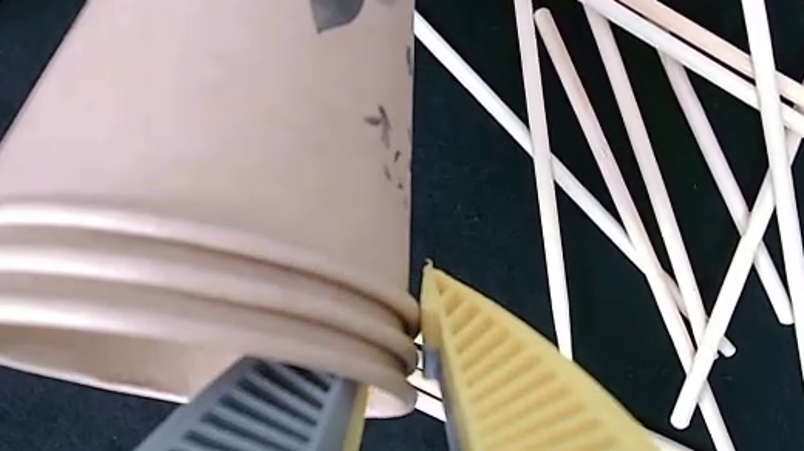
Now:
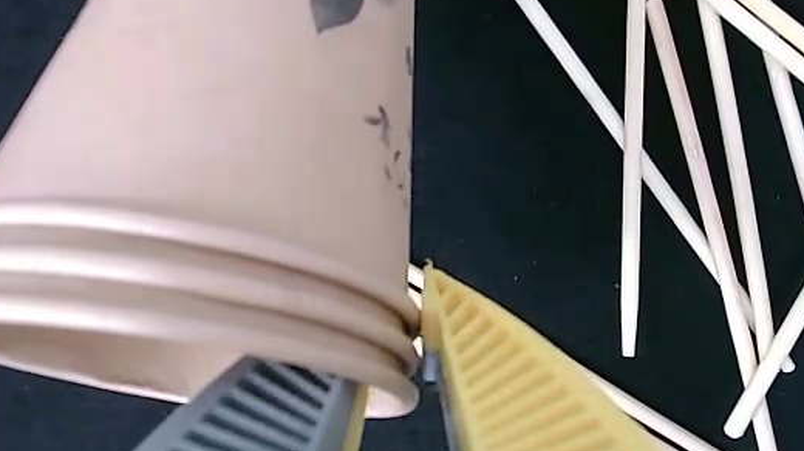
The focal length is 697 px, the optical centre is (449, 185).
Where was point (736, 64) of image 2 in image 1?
[631, 64]
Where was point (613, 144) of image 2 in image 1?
[521, 152]
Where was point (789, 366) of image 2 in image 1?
[729, 350]
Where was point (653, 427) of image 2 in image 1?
hidden
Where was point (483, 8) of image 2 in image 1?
hidden
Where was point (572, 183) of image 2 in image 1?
[492, 197]
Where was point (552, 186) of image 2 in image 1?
[473, 202]
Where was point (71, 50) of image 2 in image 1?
on the gripper
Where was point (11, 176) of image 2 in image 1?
on the gripper
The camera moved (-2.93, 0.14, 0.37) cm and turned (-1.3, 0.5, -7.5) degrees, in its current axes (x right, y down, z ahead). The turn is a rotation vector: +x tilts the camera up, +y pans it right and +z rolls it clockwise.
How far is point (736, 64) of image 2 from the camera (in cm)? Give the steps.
Match in image 1: (631, 64)
Lens distortion: small
With the camera's turn undone = (631, 64) rotated by (1.3, -0.5, 7.5) degrees = (640, 72)
Shift in x = 640 - 736 = -96 px
Pixels from centre = 640 - 449 = 191 px
Depth = (focal length * move right - pixels from centre * move ahead) / shift = (697 * (-2.93) - 191 * 0.37) / (-96) = (-2042.21 - 70.67) / (-96) = -2112.88 / (-96) = 22.0 cm
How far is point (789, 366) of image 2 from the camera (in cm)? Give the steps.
Match in image 1: (729, 350)
Lens distortion: small
With the camera's turn undone = (729, 350) rotated by (1.3, -0.5, 7.5) degrees = (698, 367)
Shift in x = 698 - 789 = -91 px
Pixels from centre = 698 - 449 = 249 px
Depth = (focal length * move right - pixels from centre * move ahead) / shift = (697 * (-2.93) - 249 * 0.37) / (-91) = (-2042.21 - 92.13) / (-91) = -2134.34 / (-91) = 23.5 cm
